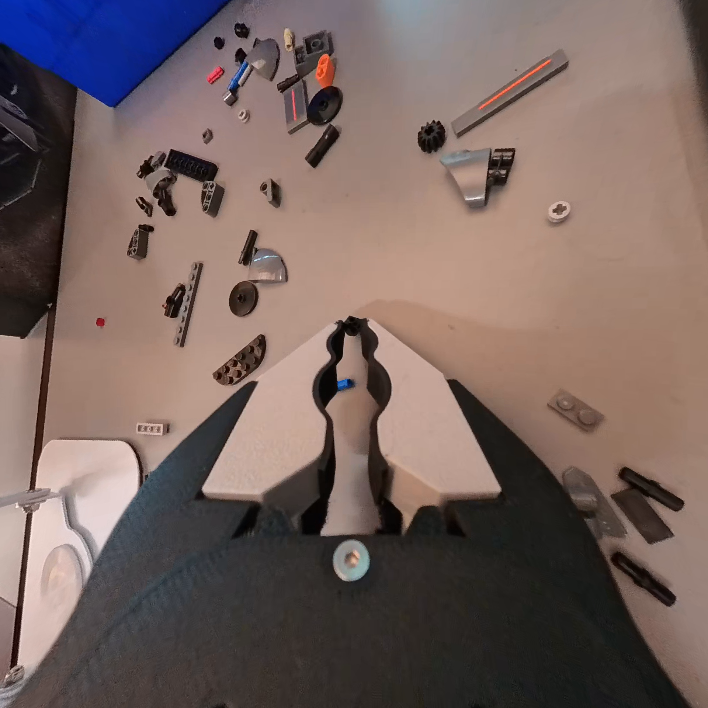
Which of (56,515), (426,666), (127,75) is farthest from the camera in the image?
(127,75)

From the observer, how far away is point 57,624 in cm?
23.2

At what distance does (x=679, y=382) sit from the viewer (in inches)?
4.01

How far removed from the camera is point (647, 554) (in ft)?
0.33

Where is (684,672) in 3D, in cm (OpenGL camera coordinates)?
(10.4, -10.0, -9.4)

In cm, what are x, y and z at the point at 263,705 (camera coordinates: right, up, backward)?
(-1.1, -4.3, -3.6)

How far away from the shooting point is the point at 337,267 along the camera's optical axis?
16.9 cm

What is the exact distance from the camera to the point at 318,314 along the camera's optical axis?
6.76 inches

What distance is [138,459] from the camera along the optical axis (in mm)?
231

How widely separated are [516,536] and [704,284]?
0.12 meters

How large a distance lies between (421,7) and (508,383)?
208 mm

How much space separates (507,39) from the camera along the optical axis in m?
0.14

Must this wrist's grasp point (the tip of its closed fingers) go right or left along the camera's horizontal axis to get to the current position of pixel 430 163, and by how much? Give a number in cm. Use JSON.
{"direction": "right", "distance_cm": 3.9}

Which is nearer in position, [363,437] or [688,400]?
[688,400]

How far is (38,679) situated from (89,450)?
28.6 centimetres

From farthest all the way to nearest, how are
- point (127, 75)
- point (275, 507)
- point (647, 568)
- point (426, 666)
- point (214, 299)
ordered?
point (127, 75) > point (214, 299) > point (647, 568) > point (275, 507) > point (426, 666)

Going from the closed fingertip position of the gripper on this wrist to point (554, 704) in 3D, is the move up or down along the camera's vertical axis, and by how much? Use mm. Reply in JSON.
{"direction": "down", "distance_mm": 58}

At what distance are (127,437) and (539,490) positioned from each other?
0.29m

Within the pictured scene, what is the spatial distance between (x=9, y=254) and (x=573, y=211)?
18.80 inches

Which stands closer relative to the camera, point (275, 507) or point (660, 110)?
point (275, 507)

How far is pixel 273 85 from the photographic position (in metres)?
0.21

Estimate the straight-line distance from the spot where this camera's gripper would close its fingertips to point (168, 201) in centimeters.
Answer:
21.0

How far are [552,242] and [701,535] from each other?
112mm

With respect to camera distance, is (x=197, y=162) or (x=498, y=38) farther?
(x=197, y=162)

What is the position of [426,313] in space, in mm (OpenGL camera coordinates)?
(35, 20, -144)

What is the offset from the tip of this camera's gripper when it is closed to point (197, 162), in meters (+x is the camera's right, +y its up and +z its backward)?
(-0.123, 0.135, -0.081)

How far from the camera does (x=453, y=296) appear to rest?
0.14 metres
